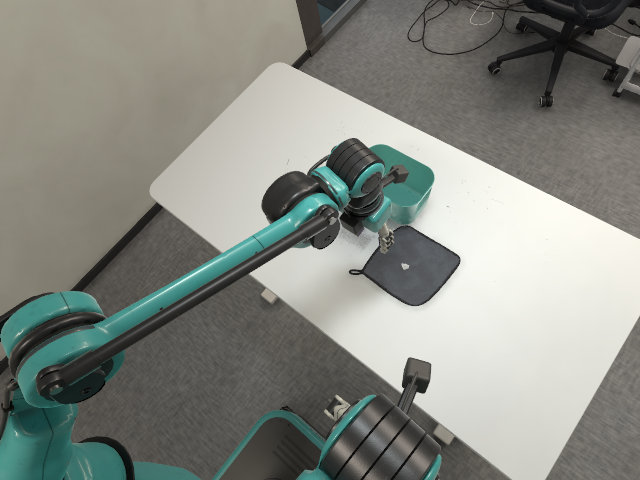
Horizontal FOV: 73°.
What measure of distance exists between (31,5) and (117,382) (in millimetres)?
1551

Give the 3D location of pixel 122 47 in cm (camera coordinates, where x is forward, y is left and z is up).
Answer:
(174.3, 79.7, 77.6)

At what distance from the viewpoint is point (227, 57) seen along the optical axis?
2.192m

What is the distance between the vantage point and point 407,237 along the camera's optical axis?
1.066 m

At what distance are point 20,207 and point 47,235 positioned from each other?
7.87 inches

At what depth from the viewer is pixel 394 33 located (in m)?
2.651

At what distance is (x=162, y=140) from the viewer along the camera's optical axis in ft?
7.053

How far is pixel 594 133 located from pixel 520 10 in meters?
0.948

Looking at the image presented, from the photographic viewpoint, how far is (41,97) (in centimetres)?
160.5

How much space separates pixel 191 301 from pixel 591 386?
2.731 feet

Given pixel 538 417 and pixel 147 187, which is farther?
pixel 147 187

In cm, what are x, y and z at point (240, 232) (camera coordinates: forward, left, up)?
(115.5, 21.2, 2.0)

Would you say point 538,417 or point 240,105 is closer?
point 538,417

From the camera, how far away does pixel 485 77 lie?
7.857 feet

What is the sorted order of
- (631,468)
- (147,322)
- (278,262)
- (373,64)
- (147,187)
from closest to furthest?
(147,322), (278,262), (631,468), (147,187), (373,64)

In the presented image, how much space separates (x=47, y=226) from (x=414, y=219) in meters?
1.665

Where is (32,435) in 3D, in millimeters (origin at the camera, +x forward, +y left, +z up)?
(509, 339, -231)

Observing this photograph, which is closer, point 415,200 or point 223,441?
point 415,200

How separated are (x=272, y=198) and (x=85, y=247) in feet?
6.231

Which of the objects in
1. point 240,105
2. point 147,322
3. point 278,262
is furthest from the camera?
point 240,105

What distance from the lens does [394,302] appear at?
1006 mm

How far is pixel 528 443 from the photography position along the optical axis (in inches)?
33.27

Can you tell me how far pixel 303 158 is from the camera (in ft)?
4.010
